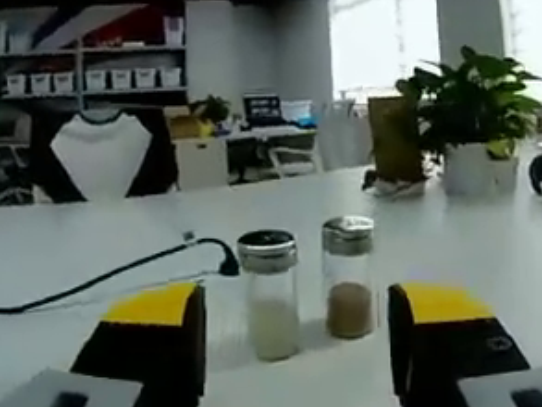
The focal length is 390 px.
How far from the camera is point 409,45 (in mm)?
3052

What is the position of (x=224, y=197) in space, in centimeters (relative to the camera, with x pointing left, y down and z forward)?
(12.5, -1.6, 105.7)

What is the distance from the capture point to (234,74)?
5.076 metres

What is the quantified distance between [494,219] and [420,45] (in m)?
2.765

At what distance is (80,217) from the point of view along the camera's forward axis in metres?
0.858

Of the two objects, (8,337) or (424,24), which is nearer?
(8,337)

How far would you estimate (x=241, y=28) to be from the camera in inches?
198.83

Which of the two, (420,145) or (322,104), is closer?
(420,145)

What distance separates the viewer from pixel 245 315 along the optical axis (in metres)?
0.454

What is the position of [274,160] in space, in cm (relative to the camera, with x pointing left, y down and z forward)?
(-2.5, -29.0, 259.4)

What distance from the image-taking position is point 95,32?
4.403 meters

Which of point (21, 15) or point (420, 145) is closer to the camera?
point (420, 145)

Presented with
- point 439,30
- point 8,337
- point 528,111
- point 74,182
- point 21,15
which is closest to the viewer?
point 8,337

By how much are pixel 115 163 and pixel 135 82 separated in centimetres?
395.5

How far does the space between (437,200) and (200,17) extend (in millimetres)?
4880

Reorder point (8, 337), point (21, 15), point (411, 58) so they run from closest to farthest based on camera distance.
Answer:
point (8, 337), point (411, 58), point (21, 15)

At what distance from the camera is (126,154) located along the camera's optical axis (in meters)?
1.131

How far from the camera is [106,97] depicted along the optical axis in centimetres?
449.2

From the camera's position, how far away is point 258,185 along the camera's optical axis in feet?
3.831

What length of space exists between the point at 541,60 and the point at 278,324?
8.316ft

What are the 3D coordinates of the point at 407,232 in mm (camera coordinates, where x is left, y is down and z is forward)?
(-248, 59, 687)

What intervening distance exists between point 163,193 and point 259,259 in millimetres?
881

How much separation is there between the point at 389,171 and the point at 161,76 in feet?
14.077
